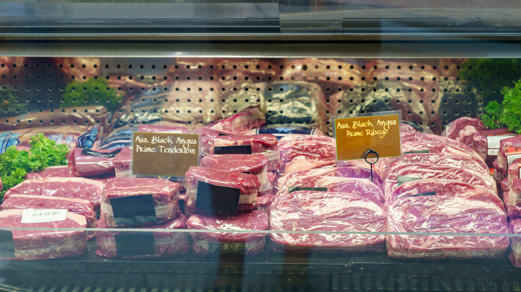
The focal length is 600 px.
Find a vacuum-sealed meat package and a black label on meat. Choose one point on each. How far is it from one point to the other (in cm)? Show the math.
Vacuum-sealed meat package: pixel (449, 224), depth ≈ 101.4 cm
Black label on meat: pixel (133, 210), depth ≈ 106.1 cm
Offset across the image ≈ 54.5 cm
Depth offset = 106.1 - 101.4 = 4.7 cm
Distance = sqrt(offset across the image^2 + depth offset^2) = sqrt(54.5^2 + 4.7^2) = 54.7 cm
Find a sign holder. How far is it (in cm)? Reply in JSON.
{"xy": [370, 163], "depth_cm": 117.1}
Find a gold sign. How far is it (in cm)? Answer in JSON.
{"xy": [368, 136], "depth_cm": 114.5}
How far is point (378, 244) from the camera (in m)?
0.983
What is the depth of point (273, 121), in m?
1.449
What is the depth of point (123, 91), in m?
1.466
